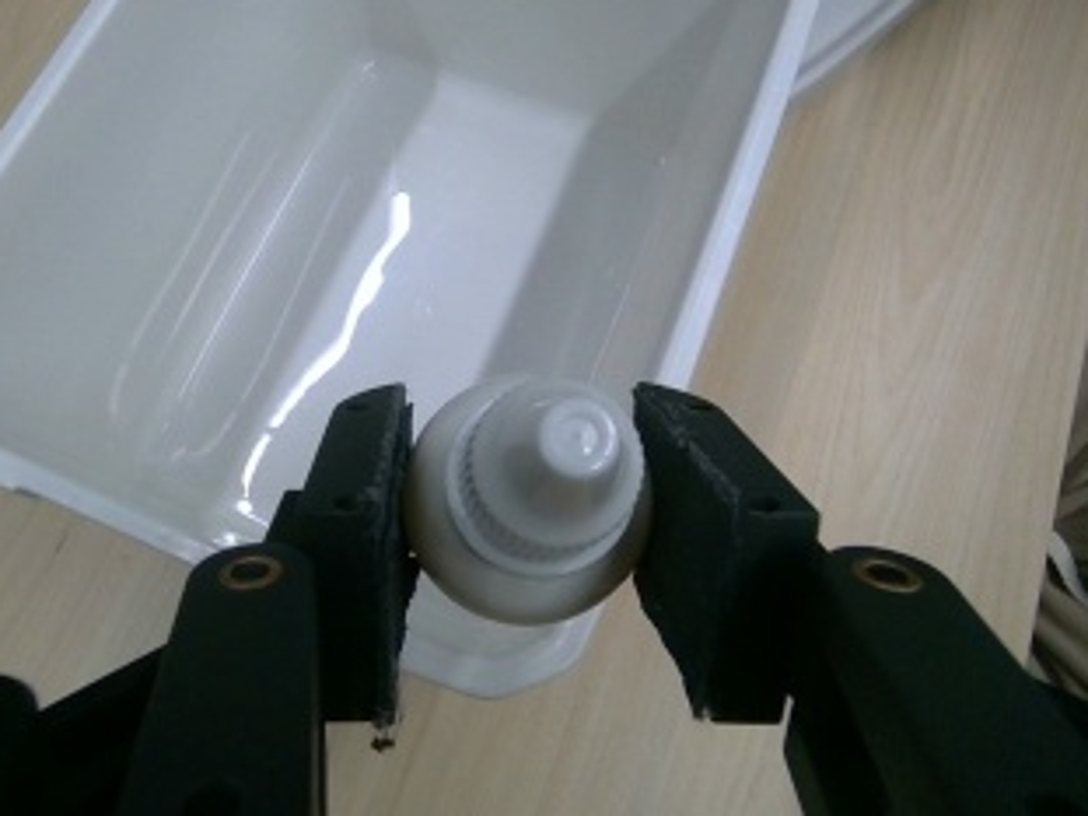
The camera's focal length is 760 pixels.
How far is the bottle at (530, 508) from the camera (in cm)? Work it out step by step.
Real size ≈ 2.9 cm
Endpoints: (530, 376), (530, 625)
Size in the image = 625 - 376 = 249 px
Depth = focal length * real size / size in the image = 760 * 2.9 / 249 = 8.9 cm
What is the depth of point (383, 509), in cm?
8.0
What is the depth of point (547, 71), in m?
0.32
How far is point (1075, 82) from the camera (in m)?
0.34
